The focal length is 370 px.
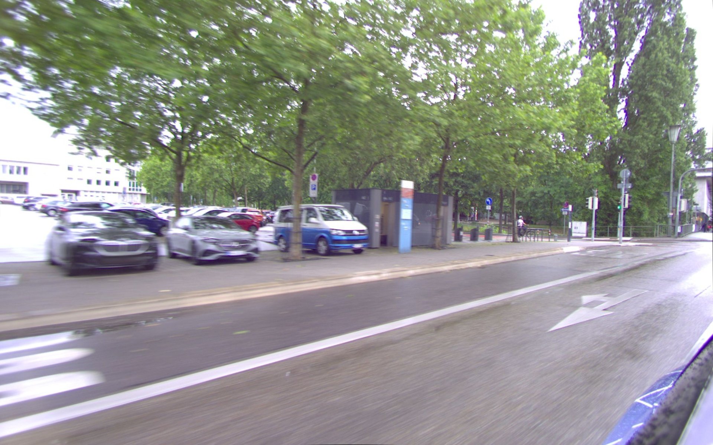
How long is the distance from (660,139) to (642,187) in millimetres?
4167

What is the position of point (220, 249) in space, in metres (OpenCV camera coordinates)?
(-3.69, 0.84, 10.39)

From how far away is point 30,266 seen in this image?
390 inches

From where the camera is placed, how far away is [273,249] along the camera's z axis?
56.3 feet

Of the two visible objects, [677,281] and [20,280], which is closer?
[20,280]

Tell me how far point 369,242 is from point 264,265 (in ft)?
15.6

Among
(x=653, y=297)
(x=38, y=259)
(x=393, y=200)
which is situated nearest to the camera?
(x=653, y=297)

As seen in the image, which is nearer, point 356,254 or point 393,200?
point 356,254

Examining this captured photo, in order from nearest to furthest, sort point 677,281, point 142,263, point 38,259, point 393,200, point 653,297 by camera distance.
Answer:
1. point 653,297
2. point 142,263
3. point 677,281
4. point 38,259
5. point 393,200

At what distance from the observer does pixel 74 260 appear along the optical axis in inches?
309

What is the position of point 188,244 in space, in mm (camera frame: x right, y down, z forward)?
(-4938, 768, 11132)

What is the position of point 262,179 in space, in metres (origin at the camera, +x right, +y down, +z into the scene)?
(-14.25, -5.97, 58.73)

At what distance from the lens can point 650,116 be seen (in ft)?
98.7

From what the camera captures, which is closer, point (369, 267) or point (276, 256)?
point (369, 267)

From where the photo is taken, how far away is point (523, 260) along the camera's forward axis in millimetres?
14132

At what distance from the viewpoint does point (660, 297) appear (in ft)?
23.6

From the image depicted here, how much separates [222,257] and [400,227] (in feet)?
22.8

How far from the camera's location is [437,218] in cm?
1726

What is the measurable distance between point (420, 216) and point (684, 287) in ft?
36.0

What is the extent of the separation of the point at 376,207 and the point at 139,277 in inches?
408

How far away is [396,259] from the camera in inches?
469

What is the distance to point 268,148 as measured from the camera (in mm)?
22794

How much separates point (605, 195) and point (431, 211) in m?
23.5
